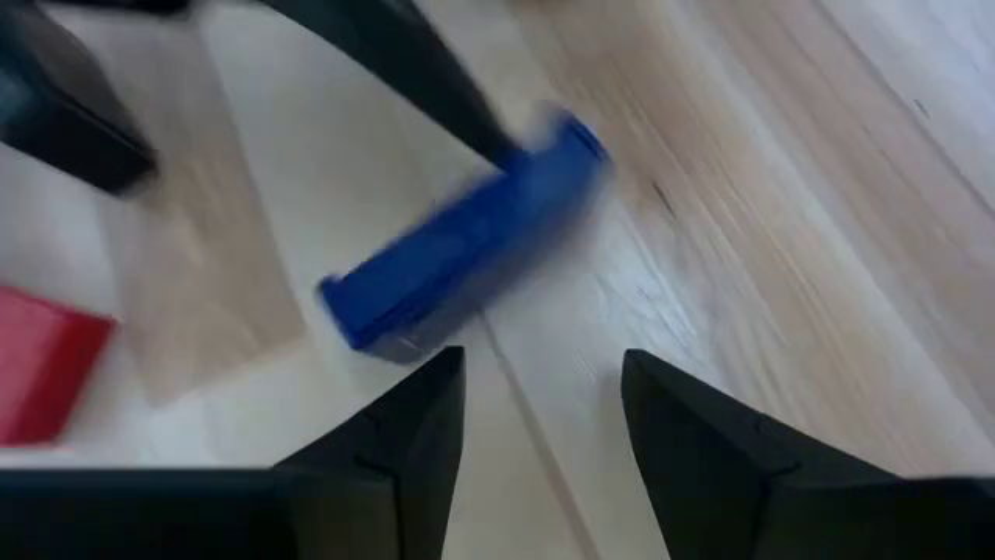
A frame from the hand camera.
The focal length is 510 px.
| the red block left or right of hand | left |
